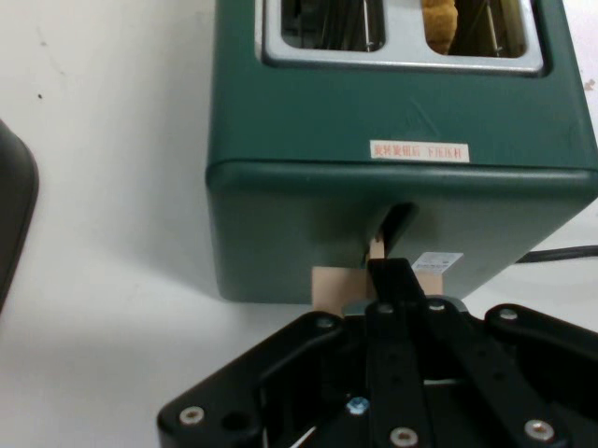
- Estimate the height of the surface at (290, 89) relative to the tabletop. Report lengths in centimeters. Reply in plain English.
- Its height is 15.9 cm.
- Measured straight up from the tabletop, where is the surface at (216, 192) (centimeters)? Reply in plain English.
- It's 14.8 cm up.
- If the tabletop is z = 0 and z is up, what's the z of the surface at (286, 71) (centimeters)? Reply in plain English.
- It's 15.9 cm up.
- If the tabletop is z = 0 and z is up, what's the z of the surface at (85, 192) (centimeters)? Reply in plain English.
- Its height is 0.0 cm.
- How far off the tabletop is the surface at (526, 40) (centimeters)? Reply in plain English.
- Its height is 15.8 cm.
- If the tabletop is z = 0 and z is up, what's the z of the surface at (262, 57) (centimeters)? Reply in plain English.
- It's 15.9 cm up.
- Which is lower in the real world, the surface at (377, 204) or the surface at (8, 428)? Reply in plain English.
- The surface at (8, 428) is lower.
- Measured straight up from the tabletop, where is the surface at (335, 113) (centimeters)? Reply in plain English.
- Its height is 15.9 cm.
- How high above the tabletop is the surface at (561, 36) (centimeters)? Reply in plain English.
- It's 15.7 cm up.
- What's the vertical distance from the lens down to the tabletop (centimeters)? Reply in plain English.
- The camera is at 30.3 cm.
